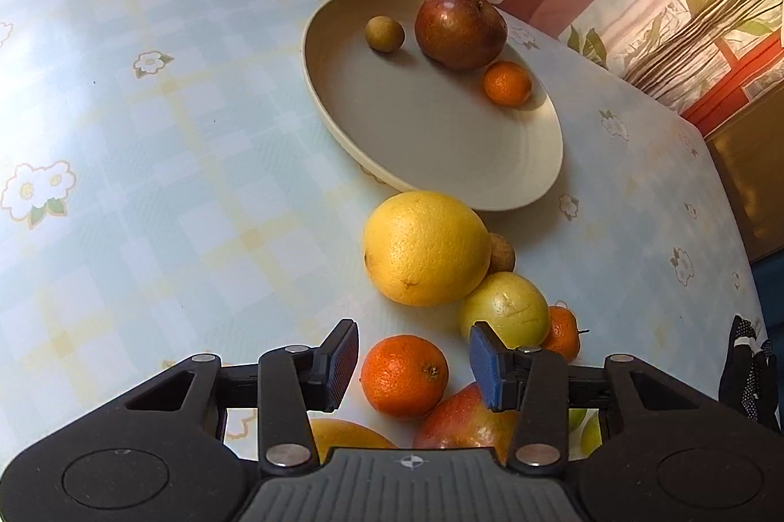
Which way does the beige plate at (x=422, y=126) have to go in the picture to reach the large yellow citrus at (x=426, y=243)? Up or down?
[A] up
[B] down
B
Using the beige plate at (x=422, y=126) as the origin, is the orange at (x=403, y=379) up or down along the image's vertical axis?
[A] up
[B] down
B
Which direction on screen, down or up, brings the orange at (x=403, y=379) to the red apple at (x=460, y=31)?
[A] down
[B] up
B
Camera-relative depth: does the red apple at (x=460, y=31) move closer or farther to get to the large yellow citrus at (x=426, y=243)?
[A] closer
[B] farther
A
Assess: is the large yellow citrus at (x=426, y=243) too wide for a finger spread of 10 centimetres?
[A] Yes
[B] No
B
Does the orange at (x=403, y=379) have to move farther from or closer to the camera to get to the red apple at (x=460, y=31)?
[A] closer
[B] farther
B
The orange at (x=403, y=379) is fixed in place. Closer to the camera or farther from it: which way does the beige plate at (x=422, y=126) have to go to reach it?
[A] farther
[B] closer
B
